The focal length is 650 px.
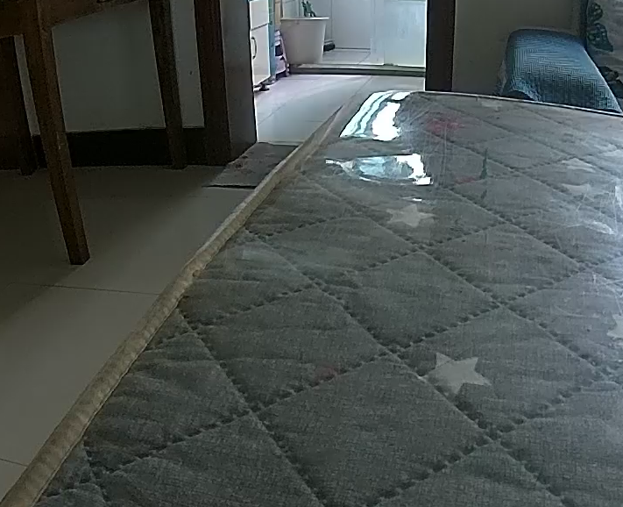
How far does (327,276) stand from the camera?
0.237 meters

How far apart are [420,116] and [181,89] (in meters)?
1.732

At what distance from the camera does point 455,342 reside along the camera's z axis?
19.8cm

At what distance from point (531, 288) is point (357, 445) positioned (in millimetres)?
99

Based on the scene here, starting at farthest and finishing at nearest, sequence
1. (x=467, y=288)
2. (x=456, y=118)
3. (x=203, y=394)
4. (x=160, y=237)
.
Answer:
(x=160, y=237)
(x=456, y=118)
(x=467, y=288)
(x=203, y=394)

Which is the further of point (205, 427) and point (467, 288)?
point (467, 288)

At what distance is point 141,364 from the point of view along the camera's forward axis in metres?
0.197

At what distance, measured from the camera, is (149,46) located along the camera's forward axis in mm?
1965

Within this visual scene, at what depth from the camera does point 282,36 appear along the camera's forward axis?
332.9 cm

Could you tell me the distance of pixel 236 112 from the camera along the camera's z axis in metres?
2.087

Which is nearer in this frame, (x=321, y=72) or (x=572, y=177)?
(x=572, y=177)

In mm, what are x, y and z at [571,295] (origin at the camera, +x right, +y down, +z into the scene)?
(93, 13, 219)

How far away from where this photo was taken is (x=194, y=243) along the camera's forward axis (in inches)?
65.03

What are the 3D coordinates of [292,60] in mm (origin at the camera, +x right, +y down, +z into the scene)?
(-117, -1048, 3408)

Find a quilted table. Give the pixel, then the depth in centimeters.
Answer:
(458,373), 18.5 centimeters

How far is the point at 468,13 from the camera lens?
1694 mm

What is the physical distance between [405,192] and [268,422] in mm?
161

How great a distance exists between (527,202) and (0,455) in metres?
1.058
